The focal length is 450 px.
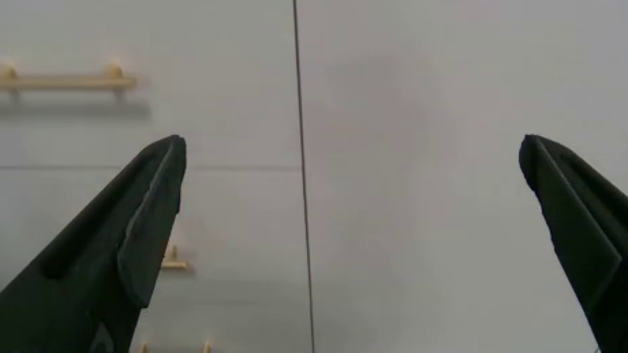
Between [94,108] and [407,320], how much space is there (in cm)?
46.0

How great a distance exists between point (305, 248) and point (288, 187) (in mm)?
95

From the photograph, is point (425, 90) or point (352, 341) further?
point (352, 341)

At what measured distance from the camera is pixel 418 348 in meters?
0.652

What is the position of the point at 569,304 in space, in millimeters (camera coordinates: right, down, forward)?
(339, 170, 583)

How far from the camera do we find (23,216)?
48.6 cm

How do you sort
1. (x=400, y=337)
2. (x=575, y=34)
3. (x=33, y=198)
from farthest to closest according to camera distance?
(x=400, y=337) → (x=33, y=198) → (x=575, y=34)

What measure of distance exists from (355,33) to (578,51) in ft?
0.571

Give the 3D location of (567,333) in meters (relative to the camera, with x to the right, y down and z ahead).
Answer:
(0.364, 0.226, 0.635)

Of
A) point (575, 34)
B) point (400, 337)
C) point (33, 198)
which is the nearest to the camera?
point (575, 34)

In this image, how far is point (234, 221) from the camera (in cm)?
47.7

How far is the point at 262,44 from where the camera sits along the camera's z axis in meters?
0.342

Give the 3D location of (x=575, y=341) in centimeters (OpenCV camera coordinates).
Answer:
(38.7, 24.5, 65.5)

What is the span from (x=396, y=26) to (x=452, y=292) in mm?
365

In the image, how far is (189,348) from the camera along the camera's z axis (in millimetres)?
665

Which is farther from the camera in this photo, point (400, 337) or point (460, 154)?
point (400, 337)

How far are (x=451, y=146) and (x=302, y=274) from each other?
0.241 meters

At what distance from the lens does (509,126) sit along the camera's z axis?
386 mm

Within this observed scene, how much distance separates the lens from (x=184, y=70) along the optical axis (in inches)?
14.16

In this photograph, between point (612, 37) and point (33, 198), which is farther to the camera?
point (33, 198)

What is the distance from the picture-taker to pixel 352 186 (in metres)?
0.438

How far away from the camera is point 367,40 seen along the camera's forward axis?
0.335 metres

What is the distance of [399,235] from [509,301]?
0.685 ft
